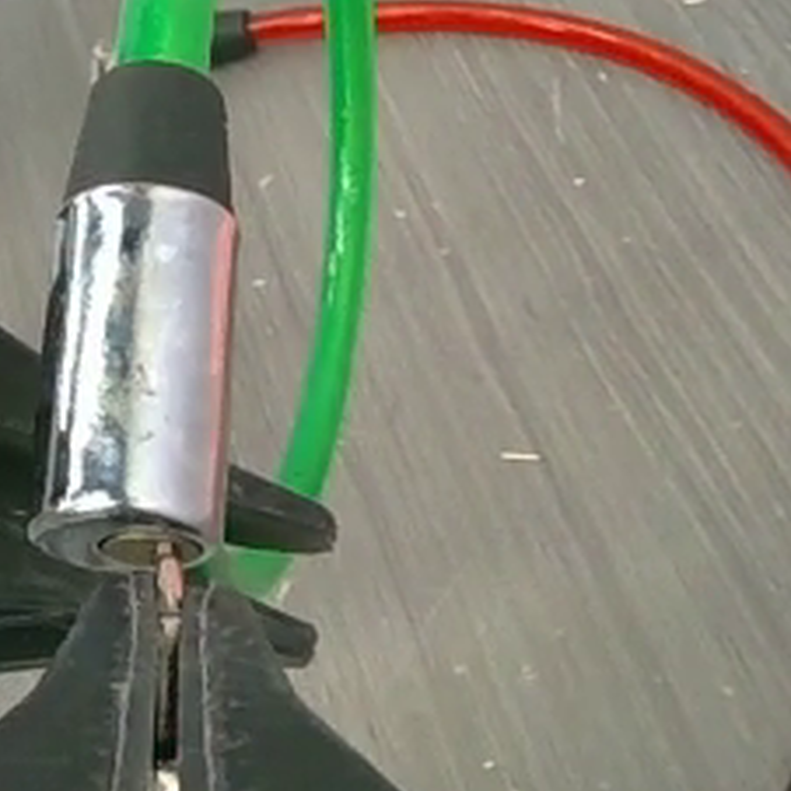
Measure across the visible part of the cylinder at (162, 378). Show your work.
Actual size ≈ 2.0 cm
Edge pixels: (48, 370), (230, 384)
Apparent size = sqrt((230 - 48)^2 + (384 - 370)^2) = 183 px
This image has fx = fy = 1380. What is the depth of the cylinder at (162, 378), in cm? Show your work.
Depth = focal length * actual size / apparent size = 1380 * 2.0 / 183 = 15.1 cm
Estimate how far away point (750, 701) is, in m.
0.428
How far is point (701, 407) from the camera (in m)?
0.483
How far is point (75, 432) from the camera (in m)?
0.145
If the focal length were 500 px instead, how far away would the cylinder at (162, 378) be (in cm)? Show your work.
Depth = focal length * actual size / apparent size = 500 * 2.0 / 183 = 5.5 cm
